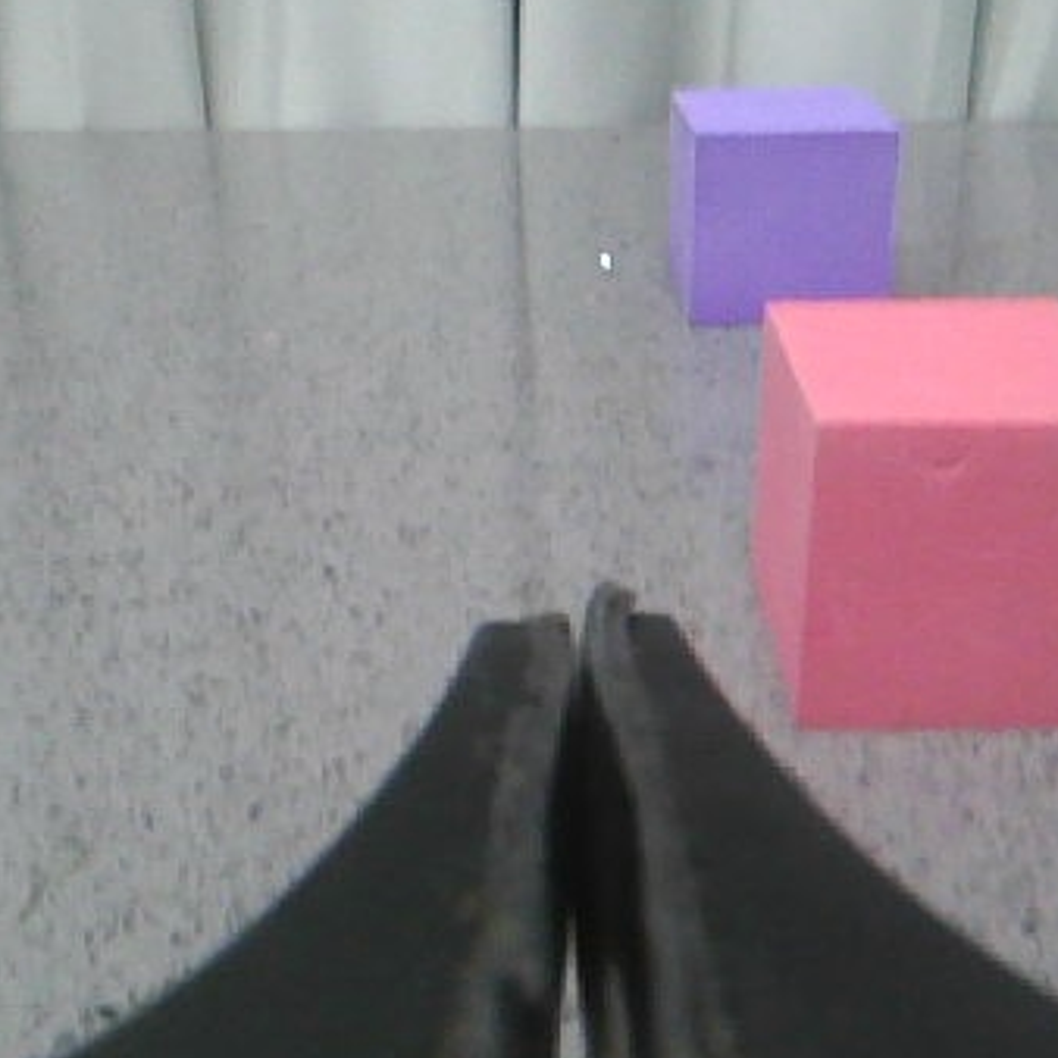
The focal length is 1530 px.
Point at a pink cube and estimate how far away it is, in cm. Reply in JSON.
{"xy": [962, 461], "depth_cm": 25.4}
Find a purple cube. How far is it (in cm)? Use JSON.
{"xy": [780, 211], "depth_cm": 45.4}
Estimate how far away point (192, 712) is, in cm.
28.0
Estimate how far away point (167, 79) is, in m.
0.71
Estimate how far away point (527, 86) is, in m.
0.71
